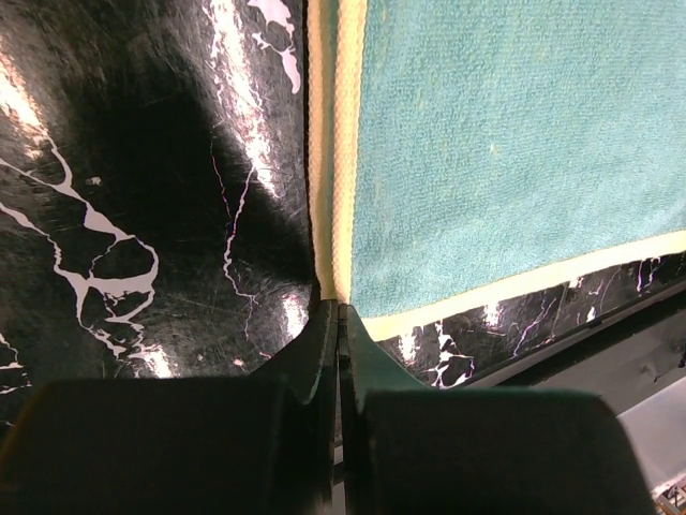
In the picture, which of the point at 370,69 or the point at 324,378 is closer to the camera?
the point at 324,378

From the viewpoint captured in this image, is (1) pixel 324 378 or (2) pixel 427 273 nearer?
(1) pixel 324 378

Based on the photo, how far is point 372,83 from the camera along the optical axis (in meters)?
0.119

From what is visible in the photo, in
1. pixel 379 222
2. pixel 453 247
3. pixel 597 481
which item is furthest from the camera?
pixel 453 247

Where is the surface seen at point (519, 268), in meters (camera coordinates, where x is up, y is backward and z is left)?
(-0.003, -0.188, -0.079)

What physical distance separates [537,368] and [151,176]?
26.2 cm

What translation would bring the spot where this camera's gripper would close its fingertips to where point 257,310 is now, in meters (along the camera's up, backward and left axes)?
(0.001, -0.003, 0.030)

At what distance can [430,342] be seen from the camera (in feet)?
0.678

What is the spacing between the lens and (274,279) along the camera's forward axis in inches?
5.83

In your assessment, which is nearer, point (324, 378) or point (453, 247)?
point (324, 378)

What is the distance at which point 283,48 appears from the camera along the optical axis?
11.0 cm

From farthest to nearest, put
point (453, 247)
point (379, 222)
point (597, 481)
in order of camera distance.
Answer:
point (453, 247), point (379, 222), point (597, 481)

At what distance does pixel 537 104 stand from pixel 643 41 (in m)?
0.051

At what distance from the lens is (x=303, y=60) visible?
0.114m

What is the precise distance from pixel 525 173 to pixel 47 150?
6.09 inches

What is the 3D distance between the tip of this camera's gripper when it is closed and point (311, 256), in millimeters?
23

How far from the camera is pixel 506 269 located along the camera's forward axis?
0.185 m

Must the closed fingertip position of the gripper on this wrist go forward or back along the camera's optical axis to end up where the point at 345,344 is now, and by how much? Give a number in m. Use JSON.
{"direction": "back", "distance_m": 0.046}

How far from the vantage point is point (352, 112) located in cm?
11.6

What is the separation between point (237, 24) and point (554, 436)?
11.0 cm

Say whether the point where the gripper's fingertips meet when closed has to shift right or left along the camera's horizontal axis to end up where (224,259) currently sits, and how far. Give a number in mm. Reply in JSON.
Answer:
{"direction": "left", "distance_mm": 37}

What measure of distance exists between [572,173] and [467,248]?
2.19 inches

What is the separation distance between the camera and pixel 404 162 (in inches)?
5.37

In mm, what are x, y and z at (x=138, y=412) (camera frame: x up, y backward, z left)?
(-12, -32, 16)

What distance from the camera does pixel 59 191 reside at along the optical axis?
10.6 centimetres

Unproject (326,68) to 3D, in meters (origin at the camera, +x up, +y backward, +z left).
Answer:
(0.052, -0.111, 0.005)

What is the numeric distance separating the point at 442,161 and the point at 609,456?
122 millimetres
